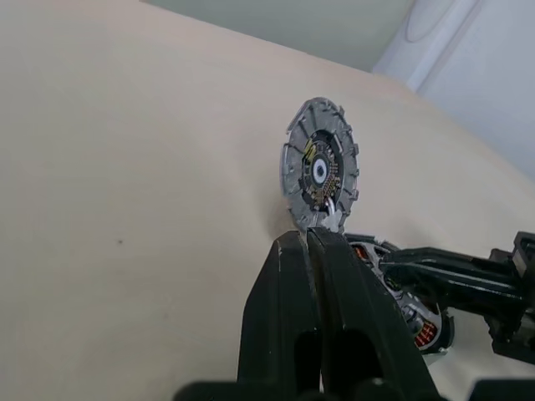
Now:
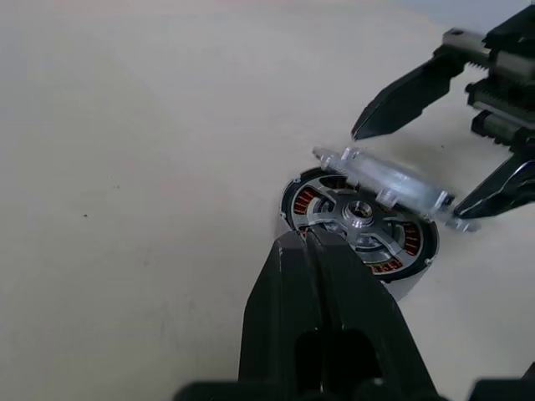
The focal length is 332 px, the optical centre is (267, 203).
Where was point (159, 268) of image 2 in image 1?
[196, 331]
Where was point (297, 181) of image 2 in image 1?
hidden
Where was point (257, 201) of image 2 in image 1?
hidden
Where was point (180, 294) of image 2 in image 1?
[210, 368]
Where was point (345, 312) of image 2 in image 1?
on the gripper
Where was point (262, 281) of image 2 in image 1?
on the gripper
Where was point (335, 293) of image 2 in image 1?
on the gripper
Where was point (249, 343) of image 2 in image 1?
on the gripper
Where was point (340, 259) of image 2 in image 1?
on the gripper
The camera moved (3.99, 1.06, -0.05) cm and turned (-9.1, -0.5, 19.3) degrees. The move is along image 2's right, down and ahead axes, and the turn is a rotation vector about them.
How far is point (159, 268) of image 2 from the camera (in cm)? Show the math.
In image 1: (196, 331)
Lens distortion: small
Corrected for the turn = (196, 331) rotated by (9.1, 0.5, -19.3) degrees = (238, 289)
Shift in x = 238 - 159 = 79 px
Pixels from centre = 238 - 267 = -29 px
Depth = (focal length * move right - pixels from centre * move ahead) / shift = (332 * 3.99 - (-29) * (-0.05)) / 79 = (1324.68 - 1.45) / 79 = 1323.23 / 79 = 16.7 cm
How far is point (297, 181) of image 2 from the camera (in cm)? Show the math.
In image 1: hidden, so can't triangulate
Depth by eye ~ 19.3 cm
